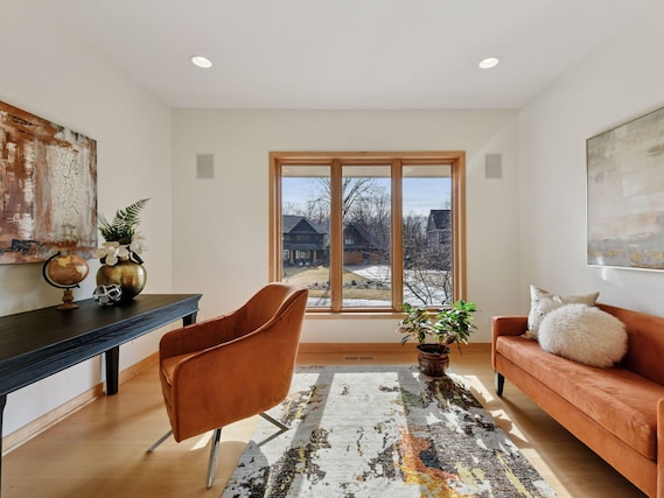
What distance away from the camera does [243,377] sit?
1587mm

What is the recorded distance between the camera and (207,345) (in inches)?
80.7

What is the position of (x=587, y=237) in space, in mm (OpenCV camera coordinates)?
(2001, -92, 2354)

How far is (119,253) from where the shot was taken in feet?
7.24

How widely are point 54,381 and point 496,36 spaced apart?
3.77 meters

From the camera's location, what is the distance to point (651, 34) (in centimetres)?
183

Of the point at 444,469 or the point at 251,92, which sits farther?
the point at 251,92

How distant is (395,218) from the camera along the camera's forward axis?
3444mm

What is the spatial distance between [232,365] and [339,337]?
1909 millimetres

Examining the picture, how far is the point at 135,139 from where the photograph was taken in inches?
114

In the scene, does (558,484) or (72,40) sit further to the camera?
(72,40)

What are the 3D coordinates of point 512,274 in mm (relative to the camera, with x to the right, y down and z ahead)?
(1956, 275, 3281)

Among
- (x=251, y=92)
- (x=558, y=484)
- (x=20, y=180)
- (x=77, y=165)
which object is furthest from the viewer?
(x=251, y=92)

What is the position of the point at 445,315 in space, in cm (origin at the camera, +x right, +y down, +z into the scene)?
(98, 57, 264)

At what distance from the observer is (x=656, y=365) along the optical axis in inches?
62.9

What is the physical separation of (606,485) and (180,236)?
375cm

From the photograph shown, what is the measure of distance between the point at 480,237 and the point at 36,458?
3.77 metres

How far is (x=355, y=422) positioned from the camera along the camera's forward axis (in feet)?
6.57

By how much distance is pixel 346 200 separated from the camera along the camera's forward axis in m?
3.51

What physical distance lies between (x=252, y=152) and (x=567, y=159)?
2986 mm

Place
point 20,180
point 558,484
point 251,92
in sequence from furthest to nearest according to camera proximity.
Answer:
point 251,92 → point 20,180 → point 558,484

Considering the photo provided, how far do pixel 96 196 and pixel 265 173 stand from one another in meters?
1.50

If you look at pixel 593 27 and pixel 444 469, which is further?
pixel 593 27
